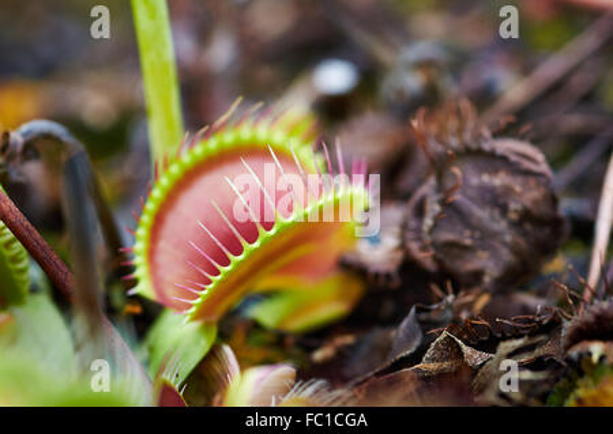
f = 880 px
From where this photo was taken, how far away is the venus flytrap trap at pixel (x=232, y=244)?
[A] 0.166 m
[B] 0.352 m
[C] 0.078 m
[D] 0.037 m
[C] 0.078 m
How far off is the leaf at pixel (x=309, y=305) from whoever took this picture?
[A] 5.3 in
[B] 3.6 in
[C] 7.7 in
[B] 3.6 in
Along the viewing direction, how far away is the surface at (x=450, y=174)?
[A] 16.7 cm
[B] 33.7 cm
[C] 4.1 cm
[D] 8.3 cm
[D] 8.3 cm
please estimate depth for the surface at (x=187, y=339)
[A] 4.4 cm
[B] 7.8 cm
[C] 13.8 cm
[B] 7.8 cm
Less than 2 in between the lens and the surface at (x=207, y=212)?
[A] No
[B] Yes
[A] No
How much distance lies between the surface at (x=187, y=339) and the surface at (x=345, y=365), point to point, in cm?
1.5 cm
